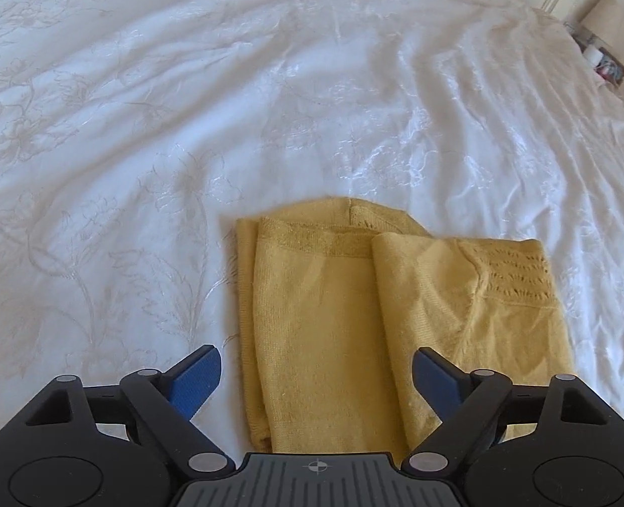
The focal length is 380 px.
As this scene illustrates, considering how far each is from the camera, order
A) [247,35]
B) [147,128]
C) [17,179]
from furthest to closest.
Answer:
1. [247,35]
2. [147,128]
3. [17,179]

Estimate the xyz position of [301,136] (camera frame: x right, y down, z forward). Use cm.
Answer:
(-0.9, -9.9, 30.3)

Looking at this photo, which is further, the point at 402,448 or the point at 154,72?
the point at 154,72

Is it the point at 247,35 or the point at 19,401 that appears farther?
the point at 247,35

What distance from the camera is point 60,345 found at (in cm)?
17.0

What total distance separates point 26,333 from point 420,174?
0.329 m

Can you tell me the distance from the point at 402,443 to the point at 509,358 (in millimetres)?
102

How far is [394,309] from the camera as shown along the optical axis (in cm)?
22.6

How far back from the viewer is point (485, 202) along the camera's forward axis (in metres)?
0.332

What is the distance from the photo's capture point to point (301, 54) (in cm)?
37.8

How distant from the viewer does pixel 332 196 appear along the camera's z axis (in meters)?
0.278

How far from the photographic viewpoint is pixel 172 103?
0.288 m

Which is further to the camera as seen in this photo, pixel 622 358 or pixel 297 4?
pixel 297 4

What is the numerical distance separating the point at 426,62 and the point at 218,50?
0.299 m

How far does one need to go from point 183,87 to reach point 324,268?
21.2cm

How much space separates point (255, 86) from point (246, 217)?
0.153 meters

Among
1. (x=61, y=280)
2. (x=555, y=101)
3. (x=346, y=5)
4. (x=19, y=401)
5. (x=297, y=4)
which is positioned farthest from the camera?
(x=555, y=101)

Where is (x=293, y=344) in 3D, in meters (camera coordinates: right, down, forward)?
(-0.011, 0.053, 0.213)

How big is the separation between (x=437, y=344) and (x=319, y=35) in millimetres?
398

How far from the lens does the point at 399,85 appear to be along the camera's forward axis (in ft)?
1.330

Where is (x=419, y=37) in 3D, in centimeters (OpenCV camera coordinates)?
(17.6, -36.0, 52.6)

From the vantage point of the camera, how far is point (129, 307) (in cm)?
19.7

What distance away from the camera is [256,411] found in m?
0.190
